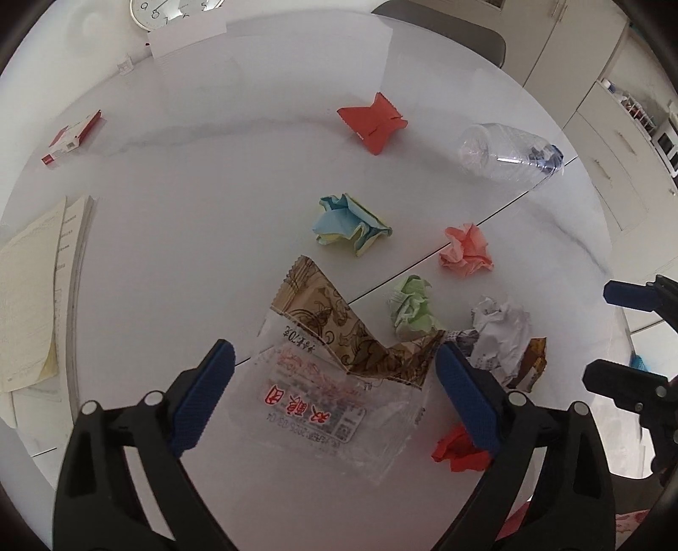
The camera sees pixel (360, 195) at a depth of 19.5 cm.
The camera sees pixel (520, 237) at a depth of 19.7 cm.
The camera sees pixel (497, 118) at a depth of 28.0 cm.
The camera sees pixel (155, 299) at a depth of 15.1 cm.
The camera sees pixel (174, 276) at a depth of 15.9 cm.
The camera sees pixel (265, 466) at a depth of 12.1 cm.
